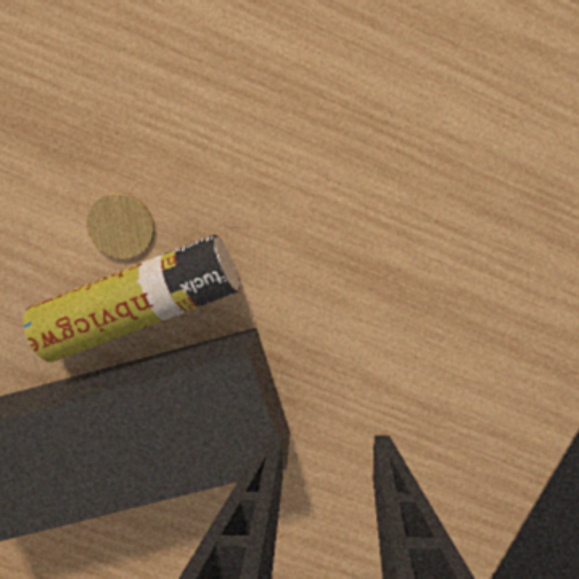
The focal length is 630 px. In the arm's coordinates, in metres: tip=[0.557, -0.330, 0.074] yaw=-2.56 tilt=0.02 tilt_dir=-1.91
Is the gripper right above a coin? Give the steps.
Coin: at (121, 225)
Going straight down, the gripper lands at: (324, 340)
Error right in the picture ≈ -0.071 m
Error up in the picture ≈ 0.042 m
Picture right, in the arm's axes = (cos(yaw), sin(yaw)) = (cos(-2.56), sin(-2.56)) = (-0.836, -0.549)
Picture up, in the arm's axes = (-sin(yaw), cos(yaw)) = (0.549, -0.836)
Move = error right · picture right + error up · picture up = -0.071 · (-0.836, -0.549) + 0.042 · (0.549, -0.836) = (0.082, 0.004) m
New position = tip + move = (0.557, -0.330) + (0.082, 0.004) = (0.639, -0.326) m
Distance to move = √(0.082² + 0.004²) = 0.082 m
Lined up (within 0.02 m)? 0.082 ≥ 0.02, so no
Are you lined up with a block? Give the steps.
Block: at (108, 439)
Going straight down, the gripper lands at: (324, 340)
Error right in the picture ≈ -0.073 m
Error up in the picture ≈ -0.026 m
Picture right, in the arm's axes = (cos(yaw), sin(yaw)) = (cos(-2.56), sin(-2.56)) = (-0.836, -0.549)
Picture up, in the arm's axes = (-sin(yaw), cos(yaw)) = (0.549, -0.836)
Move = error right · picture right + error up · picture up = -0.073 · (-0.836, -0.549) + (-0.026) · (0.549, -0.836) = (0.047, 0.062) m
New position = tip + move = (0.557, -0.330) + (0.047, 0.062) = (0.604, -0.268) m
Distance to move = √(0.047² + 0.062²) = 0.078 m
Lined up (within 0.02 m)? 0.078 ≥ 0.02, so no
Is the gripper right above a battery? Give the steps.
Battery: at (131, 299)
Going straight down, the gripper lands at: (324, 340)
Error right in the picture ≈ -0.064 m
Error up in the picture ≈ 0.022 m
Picture right, in the arm's axes = (cos(yaw), sin(yaw)) = (cos(-2.56), sin(-2.56)) = (-0.836, -0.549)
Picture up, in the arm's axes = (-sin(yaw), cos(yaw)) = (0.549, -0.836)
Move = error right · picture right + error up · picture up = -0.064 · (-0.836, -0.549) + 0.022 · (0.549, -0.836) = (0.066, 0.017) m
New position = tip + move = (0.557, -0.330) + (0.066, 0.017) = (0.623, -0.313) m
Distance to move = √(0.066² + 0.017²) = 0.068 m
Lined up (within 0.02 m)? 0.068 ≥ 0.02, so no
